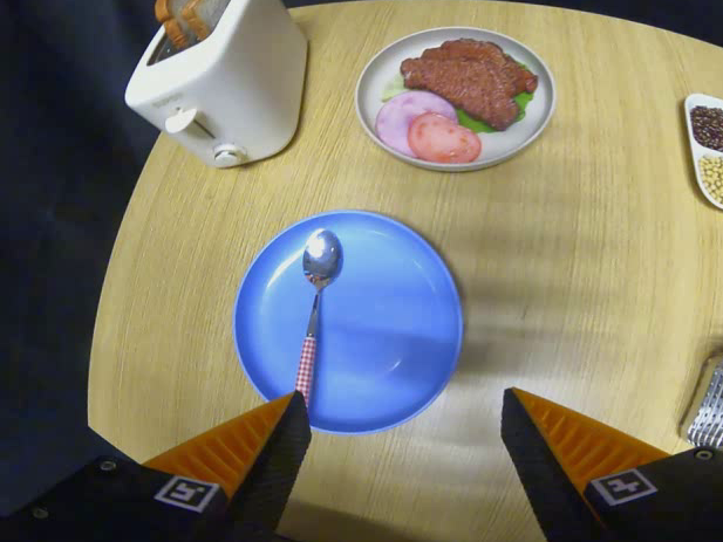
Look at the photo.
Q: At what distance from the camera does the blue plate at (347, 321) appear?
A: 329 mm
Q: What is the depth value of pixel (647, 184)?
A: 276 mm
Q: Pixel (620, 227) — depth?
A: 279 mm
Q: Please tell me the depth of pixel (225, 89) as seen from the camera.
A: 283 mm
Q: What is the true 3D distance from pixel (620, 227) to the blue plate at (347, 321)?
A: 259 mm
